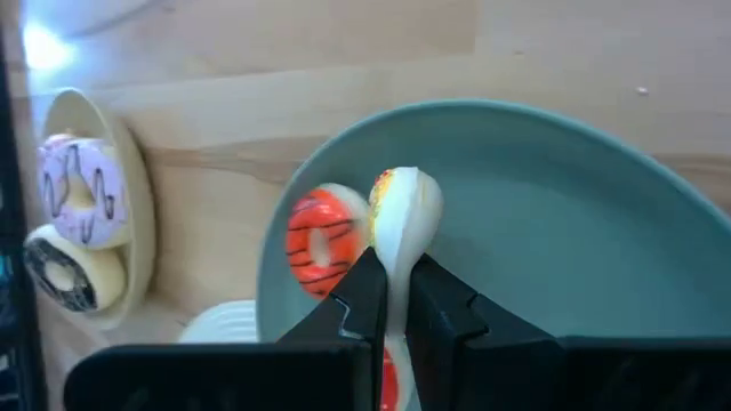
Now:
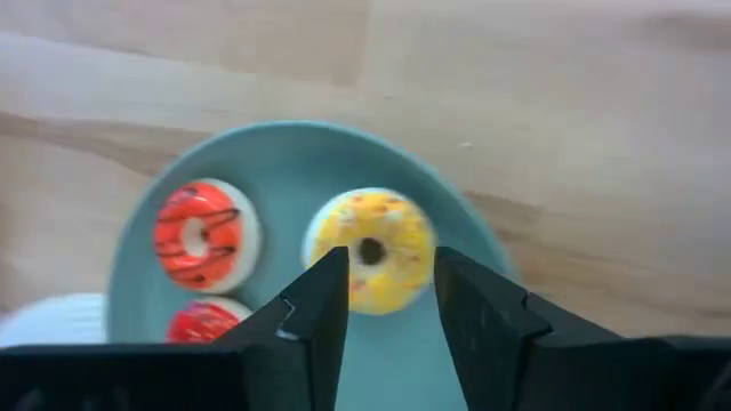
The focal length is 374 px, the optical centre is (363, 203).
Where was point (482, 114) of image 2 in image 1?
[670, 39]
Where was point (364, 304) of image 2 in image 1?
hidden
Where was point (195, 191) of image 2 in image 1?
[314, 196]
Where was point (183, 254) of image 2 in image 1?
[310, 263]
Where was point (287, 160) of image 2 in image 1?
[404, 150]
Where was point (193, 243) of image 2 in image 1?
[318, 252]
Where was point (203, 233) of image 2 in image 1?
[326, 243]
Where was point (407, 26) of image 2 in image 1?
out of view
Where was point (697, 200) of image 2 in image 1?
out of view
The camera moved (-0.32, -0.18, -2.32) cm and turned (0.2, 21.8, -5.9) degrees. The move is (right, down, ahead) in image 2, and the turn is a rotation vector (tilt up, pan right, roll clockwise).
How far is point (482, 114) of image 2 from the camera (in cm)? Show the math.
In image 1: (670, 39)
Lens distortion: small
Without the rotation = (670, 39) rotated by (-0.2, -21.8, 5.9) degrees = (493, 92)
Shift in y = 92 - 114 = -22 px
Pixels from centre = 92 - 203 = -111 px
Depth = (focal length · move down - pixels from centre · move ahead) / shift = (374 · (-0.18) - (-111) · (-2.32)) / (-22) = (-67.32 - 257.52) / (-22) = -324.84 / (-22) = 14.8 cm
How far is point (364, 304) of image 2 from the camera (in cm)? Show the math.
In image 1: hidden, so can't triangulate
Estimated depth ≈ 13.7 cm
